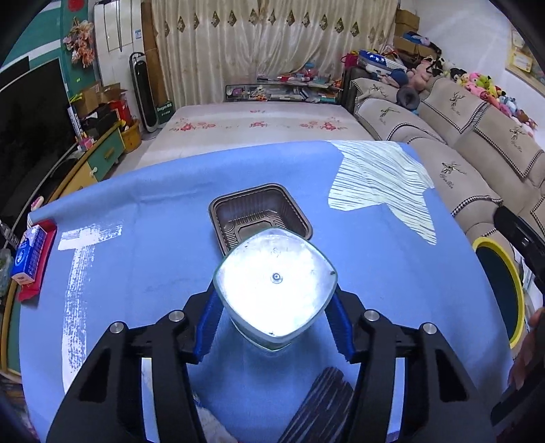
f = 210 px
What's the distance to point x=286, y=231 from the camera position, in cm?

10.2 centimeters

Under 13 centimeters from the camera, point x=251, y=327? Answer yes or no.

yes

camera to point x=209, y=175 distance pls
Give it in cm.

22.0 centimeters

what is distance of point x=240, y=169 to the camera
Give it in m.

0.226 meters

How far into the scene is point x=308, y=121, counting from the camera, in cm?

164.4 centimeters

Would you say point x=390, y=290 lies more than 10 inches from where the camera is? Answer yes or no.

no

